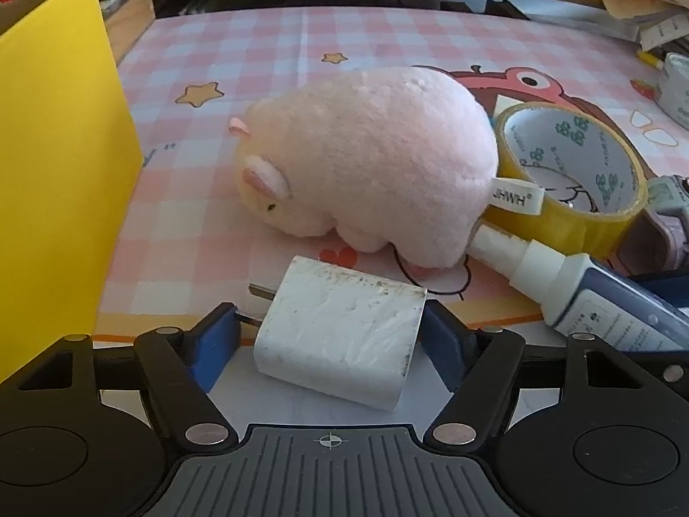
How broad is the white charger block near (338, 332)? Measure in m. 0.047m.
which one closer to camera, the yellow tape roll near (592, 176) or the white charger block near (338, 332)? The white charger block.
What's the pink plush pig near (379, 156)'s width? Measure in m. 0.069m.
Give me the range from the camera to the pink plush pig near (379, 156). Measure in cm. 14.2cm.
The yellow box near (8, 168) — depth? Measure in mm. 107mm.
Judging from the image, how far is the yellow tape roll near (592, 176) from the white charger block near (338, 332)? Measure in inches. 6.9in.
